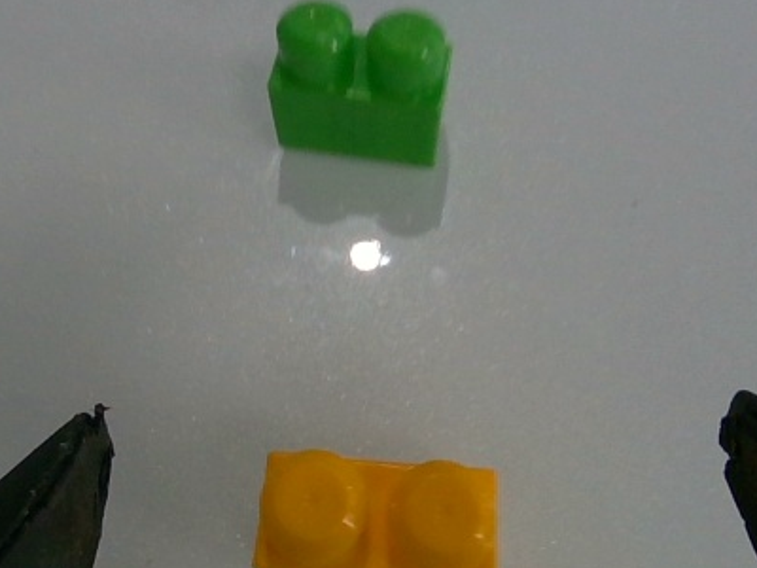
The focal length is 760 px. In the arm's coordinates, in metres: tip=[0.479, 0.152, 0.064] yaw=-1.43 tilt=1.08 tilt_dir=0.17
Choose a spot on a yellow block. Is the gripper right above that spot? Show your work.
Yellow block: pixel (379, 525)
Where the gripper would land: (368, 543)
Offset right in the picture ≈ 0.003 m
Offset up in the picture ≈ 0.005 m
Picture right, in the arm's axes = (cos(yaw), sin(yaw)) = (cos(-1.43), sin(-1.43)) = (0.140, -0.990)
Picture up, in the arm's axes = (-sin(yaw), cos(yaw)) = (0.990, 0.140)
Move = offset right × picture right + offset up × picture up = 0.003 × (0.140, -0.990) + 0.005 × (0.990, 0.140) = (0.005, -0.002) m
Goal = tip + move = (0.479, 0.152) + (0.005, -0.002) = (0.484, 0.150) m
Length of the move = √(0.005² + (-0.002)²) = 0.005 m
Lined up (within 0.02 m)? 0.005 < 0.02, so yes
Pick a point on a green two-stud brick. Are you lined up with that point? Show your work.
Green two-stud brick: pixel (360, 86)
Where the gripper would land: (368, 543)
Offset right in the picture ≈ -0.001 m
Offset up in the picture ≈ 0.156 m
Picture right, in the arm's axes = (cos(yaw), sin(yaw)) = (cos(-1.43), sin(-1.43)) = (0.140, -0.990)
Picture up, in the arm's axes = (-sin(yaw), cos(yaw)) = (0.990, 0.140)
Move = offset right × picture right + offset up × picture up = -0.001 × (0.140, -0.990) + 0.156 × (0.990, 0.140) = (0.154, 0.023) m
Goal = tip + move = (0.479, 0.152) + (0.154, 0.023) = (0.633, 0.175) m
Length of the move = √(0.154² + 0.023²) = 0.156 m
Lined up (within 0.02 m)? 0.156 ≥ 0.02, so no
